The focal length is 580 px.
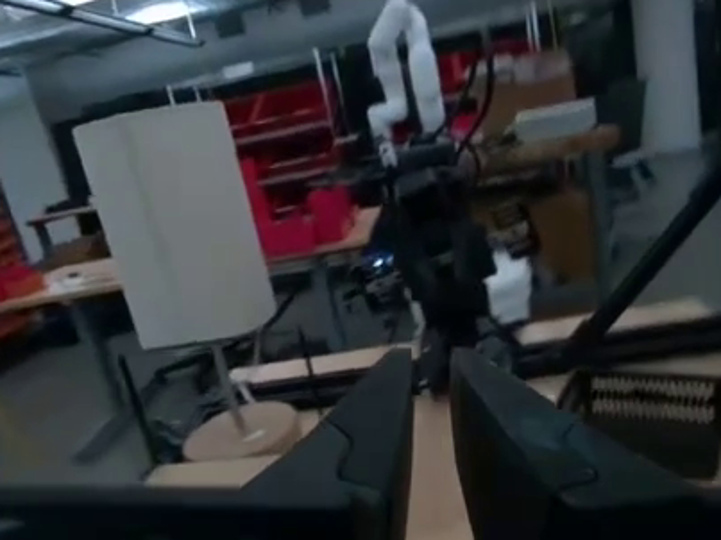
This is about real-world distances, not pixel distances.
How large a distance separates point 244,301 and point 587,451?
0.618 meters

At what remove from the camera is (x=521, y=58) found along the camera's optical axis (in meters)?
2.379

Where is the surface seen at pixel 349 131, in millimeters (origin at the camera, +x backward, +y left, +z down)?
(-3771, 64, -896)

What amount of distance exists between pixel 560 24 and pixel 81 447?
4.097 m

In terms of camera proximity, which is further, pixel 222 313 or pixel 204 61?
pixel 204 61

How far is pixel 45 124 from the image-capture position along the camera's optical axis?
4769mm

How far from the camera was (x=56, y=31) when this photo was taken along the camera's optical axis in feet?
14.753

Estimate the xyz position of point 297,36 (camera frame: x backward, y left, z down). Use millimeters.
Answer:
(-4482, 474, -1788)

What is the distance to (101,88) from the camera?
15.362 feet

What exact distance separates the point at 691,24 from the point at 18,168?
524.7cm

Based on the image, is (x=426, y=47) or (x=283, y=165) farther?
(x=283, y=165)

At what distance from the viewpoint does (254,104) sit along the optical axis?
3.922 metres

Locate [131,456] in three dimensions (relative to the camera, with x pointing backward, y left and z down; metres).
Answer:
(-2.571, 1.003, 0.823)

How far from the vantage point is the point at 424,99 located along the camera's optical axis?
2.242 metres

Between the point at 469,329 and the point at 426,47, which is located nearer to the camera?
the point at 469,329

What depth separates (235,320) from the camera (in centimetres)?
65.4

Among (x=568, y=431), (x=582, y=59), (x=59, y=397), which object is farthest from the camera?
(x=582, y=59)

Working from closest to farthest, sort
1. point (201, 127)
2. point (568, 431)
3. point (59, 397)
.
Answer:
point (568, 431) < point (201, 127) < point (59, 397)

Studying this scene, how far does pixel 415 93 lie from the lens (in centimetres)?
222.5

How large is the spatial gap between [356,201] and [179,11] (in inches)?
108.65

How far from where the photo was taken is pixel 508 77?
7.809 ft

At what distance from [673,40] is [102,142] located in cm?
454.5

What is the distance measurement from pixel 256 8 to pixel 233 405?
4.360m
